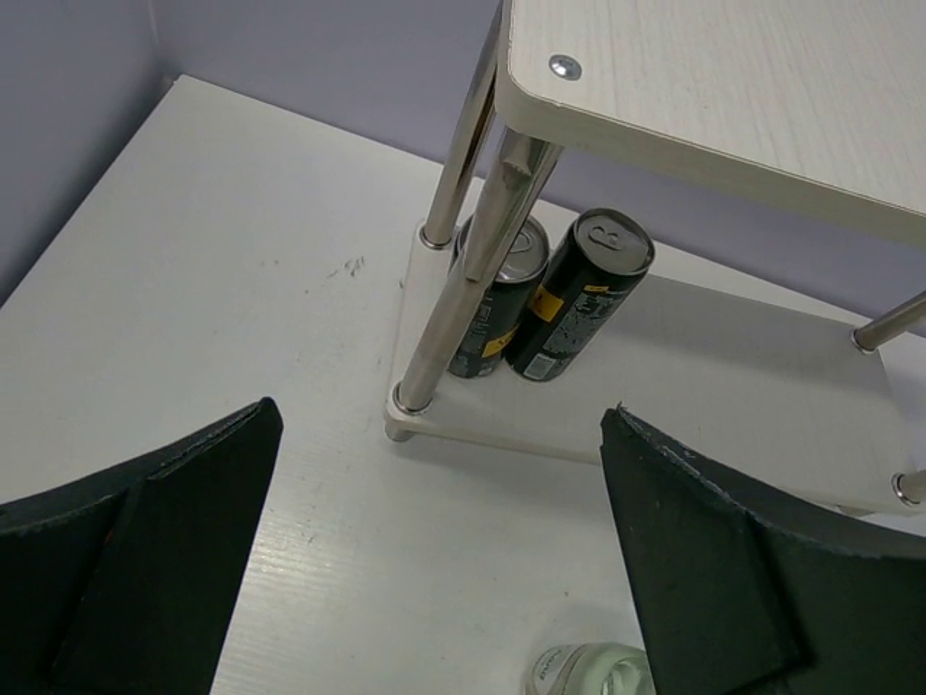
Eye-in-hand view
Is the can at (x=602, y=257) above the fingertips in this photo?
Yes.

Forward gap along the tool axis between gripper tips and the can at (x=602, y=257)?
18.5 cm ahead.

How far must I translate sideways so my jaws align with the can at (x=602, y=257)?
Roughly 9.0 cm to the right for the can at (x=602, y=257).

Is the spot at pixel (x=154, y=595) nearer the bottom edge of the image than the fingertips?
Yes.

